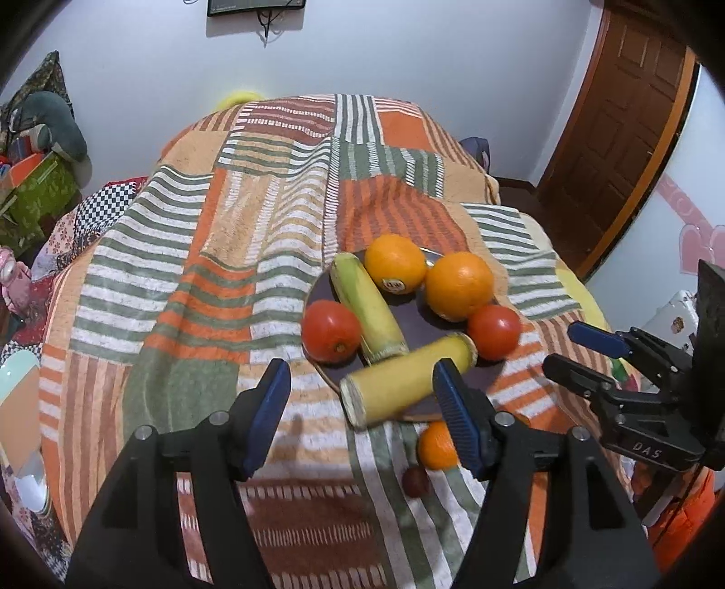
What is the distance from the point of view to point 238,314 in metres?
0.245

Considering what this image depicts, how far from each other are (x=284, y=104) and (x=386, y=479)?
63.6 cm

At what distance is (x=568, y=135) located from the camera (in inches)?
54.14

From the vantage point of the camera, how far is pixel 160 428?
0.148m

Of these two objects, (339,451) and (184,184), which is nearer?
(339,451)

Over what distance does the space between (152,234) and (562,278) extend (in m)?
0.581

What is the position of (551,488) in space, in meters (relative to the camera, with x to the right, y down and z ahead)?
(0.057, 0.060, 0.054)

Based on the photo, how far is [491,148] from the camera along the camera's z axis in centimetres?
155.3

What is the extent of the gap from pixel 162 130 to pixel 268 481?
1419mm

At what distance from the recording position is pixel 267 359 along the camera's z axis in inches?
8.63

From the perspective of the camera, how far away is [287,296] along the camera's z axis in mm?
247

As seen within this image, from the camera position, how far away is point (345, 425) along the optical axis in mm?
188

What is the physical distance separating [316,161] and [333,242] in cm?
16.9

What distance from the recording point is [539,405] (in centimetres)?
21.4

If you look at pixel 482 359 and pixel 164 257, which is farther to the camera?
pixel 164 257

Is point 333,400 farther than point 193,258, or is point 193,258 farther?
point 193,258

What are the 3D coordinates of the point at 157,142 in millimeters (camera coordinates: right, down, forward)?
(-967, -705, 897)

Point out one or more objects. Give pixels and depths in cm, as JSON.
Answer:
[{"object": "striped patchwork blanket", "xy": [218, 254], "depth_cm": 26.8}, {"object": "pale yellow-green corn cob", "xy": [365, 308], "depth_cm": 22.4}, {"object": "small tangerine", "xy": [436, 446], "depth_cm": 16.0}, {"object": "little dark red fruit", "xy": [415, 481], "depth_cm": 15.3}]
